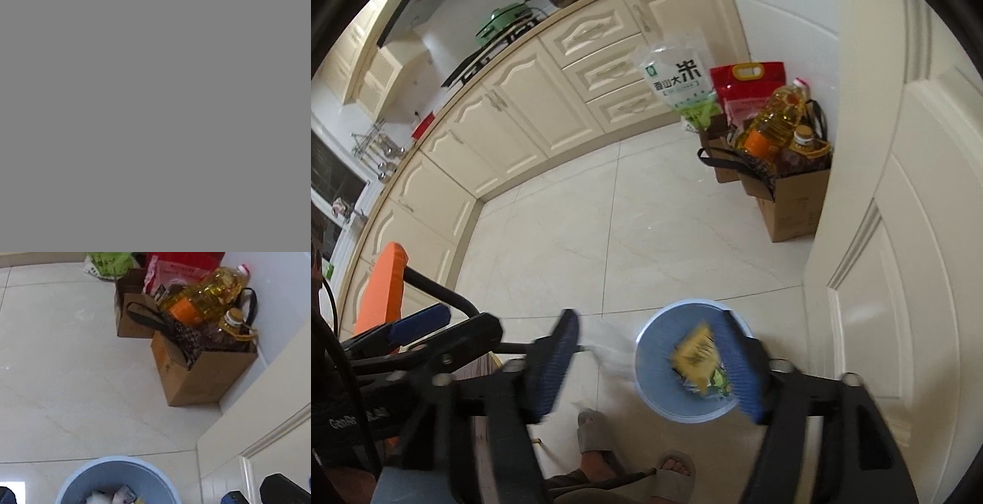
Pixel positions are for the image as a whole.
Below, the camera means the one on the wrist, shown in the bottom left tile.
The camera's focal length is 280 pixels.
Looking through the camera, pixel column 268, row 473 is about 501 millimetres away.
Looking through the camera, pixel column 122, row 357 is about 1021 millimetres away.
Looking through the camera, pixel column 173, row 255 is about 800 millimetres away.
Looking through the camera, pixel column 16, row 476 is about 731 millimetres away.
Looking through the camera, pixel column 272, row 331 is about 682 millimetres away.
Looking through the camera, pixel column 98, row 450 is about 833 millimetres away.
